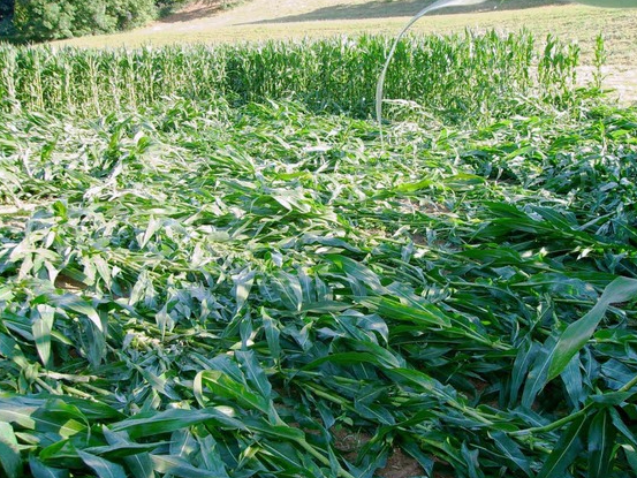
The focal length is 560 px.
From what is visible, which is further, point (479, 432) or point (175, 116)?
point (175, 116)

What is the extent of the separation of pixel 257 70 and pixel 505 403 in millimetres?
8754

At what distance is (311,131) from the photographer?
6.25m

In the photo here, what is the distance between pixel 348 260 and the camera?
9.06ft

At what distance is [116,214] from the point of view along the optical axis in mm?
3918

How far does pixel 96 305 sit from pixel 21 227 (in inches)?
75.5

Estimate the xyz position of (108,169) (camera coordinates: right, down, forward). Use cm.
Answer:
(-188, -62, 508)

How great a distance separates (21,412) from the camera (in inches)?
62.1

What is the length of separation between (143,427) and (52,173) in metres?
3.95

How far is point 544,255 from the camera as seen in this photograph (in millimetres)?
3094

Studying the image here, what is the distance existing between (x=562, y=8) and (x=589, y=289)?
25496 mm

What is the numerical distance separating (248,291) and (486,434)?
4.07 feet

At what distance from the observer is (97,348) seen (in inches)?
91.0

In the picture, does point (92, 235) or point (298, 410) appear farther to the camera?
point (92, 235)

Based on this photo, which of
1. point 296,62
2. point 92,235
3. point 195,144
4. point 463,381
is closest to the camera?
point 463,381

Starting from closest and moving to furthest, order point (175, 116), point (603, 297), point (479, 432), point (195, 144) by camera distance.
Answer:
point (603, 297) < point (479, 432) < point (195, 144) < point (175, 116)

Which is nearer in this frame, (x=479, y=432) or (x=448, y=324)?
(x=479, y=432)

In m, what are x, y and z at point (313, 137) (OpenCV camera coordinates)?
(-0.05, -1.12, 6.18)

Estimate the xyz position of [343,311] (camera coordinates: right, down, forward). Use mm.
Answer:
(113, 322, 2494)

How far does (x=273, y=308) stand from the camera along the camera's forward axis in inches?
103

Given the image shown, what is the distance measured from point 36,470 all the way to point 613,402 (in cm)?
153

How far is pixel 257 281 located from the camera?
2.79 metres

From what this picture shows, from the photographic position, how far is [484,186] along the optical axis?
440cm
